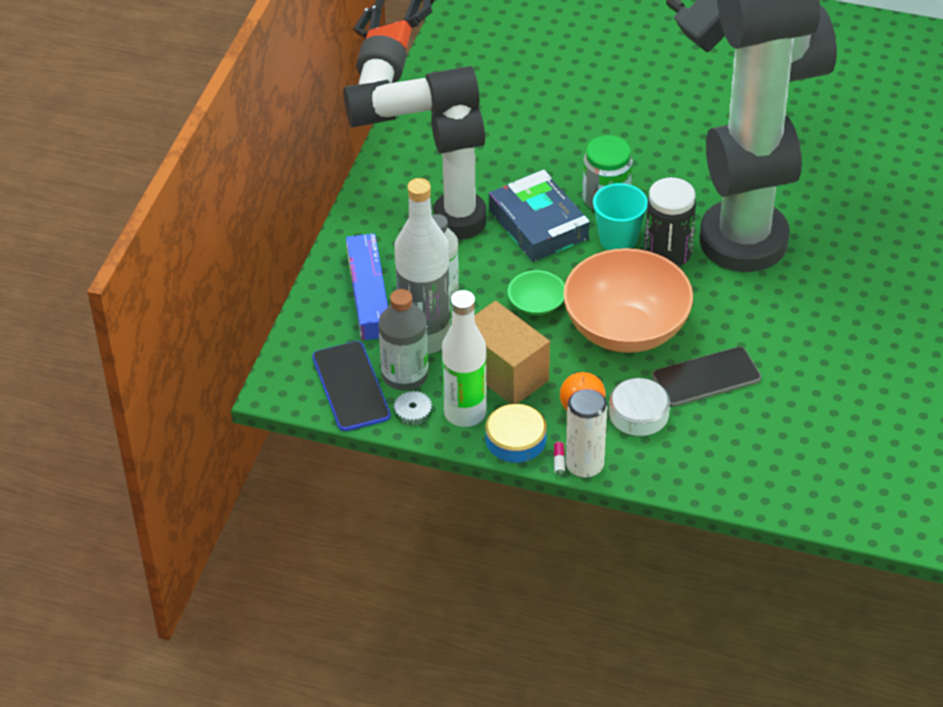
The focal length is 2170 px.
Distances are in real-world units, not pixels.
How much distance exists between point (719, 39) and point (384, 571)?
108.5 centimetres

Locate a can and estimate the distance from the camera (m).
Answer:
(585, 432), 2.943 m

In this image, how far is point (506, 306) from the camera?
3.242 meters

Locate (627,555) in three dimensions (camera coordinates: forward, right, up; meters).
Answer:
(3.711, 0.266, -0.345)

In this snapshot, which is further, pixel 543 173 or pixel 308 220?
pixel 308 220

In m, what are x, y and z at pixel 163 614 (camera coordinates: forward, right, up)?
(3.547, -0.503, -0.426)

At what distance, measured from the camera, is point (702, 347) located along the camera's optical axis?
318.3 cm

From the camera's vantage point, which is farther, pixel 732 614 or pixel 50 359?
pixel 50 359

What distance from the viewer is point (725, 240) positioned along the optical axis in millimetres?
3283

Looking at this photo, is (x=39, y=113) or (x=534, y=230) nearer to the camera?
(x=534, y=230)

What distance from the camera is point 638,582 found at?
12.044 feet

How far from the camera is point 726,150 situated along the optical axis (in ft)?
10.293

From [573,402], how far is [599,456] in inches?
4.02

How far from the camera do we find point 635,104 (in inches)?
139.62

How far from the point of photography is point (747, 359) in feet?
10.346

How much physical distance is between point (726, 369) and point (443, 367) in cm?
42.4

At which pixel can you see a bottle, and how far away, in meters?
(424, 264), 3.043 meters

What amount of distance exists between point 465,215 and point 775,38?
58.9cm

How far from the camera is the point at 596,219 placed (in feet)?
10.801
